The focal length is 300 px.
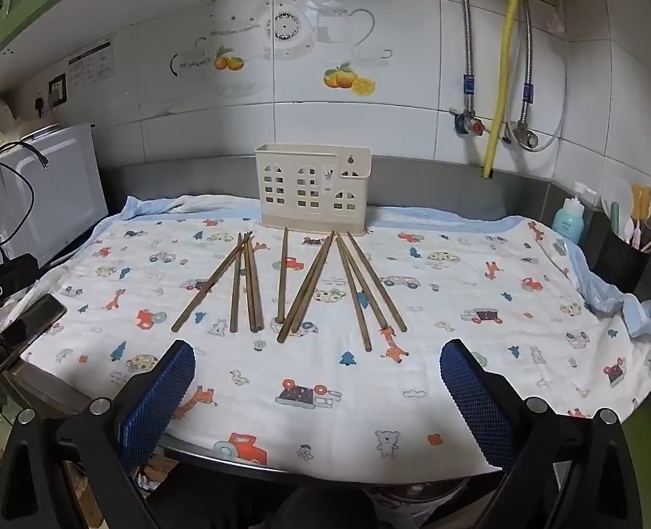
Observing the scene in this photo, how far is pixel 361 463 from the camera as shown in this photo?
0.20m

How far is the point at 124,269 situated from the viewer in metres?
0.42

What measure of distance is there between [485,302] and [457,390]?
32.6 cm

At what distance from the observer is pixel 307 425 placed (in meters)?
0.23

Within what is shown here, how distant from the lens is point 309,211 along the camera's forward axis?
0.51 meters

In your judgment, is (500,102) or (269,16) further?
(500,102)

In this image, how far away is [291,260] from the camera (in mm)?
454

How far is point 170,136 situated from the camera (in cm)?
57.9

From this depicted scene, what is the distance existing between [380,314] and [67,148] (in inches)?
26.66

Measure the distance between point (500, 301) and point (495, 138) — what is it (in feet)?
1.21

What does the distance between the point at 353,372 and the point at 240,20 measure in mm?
641

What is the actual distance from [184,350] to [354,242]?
0.42 meters

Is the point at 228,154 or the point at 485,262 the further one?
the point at 228,154

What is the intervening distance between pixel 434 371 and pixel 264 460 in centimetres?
18.3

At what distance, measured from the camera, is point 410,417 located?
0.24m

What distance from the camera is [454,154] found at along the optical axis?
571 mm

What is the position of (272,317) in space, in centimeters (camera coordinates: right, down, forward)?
(-6.2, 6.3, 34.9)

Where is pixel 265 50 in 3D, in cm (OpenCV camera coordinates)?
(-11.6, -42.0, 47.9)

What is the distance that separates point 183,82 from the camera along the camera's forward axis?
0.51 m

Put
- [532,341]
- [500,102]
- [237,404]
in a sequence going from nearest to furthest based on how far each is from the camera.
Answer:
1. [237,404]
2. [532,341]
3. [500,102]

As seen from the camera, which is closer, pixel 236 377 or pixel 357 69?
pixel 236 377

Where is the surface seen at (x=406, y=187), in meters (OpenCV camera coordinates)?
(0.168, -0.157, 0.595)

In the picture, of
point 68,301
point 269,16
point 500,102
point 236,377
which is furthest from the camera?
point 500,102
